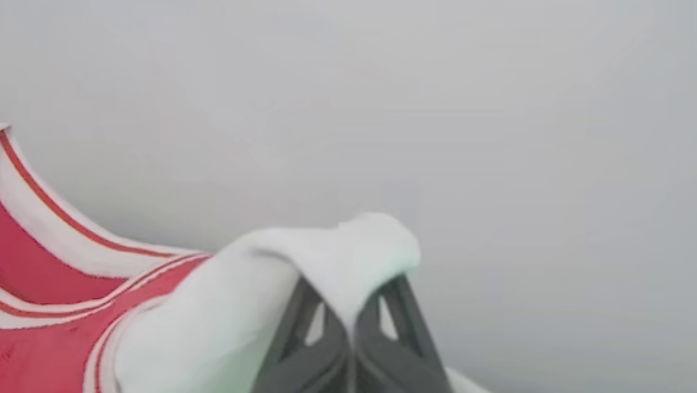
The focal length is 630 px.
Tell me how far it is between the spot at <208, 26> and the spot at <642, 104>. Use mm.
348 mm.
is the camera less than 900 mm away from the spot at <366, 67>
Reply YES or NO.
YES.
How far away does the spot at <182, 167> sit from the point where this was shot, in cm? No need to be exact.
66 cm.
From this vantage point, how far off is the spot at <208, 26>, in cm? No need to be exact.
54 cm.
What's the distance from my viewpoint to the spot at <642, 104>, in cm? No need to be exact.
46 cm.
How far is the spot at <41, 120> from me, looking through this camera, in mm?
686 mm.
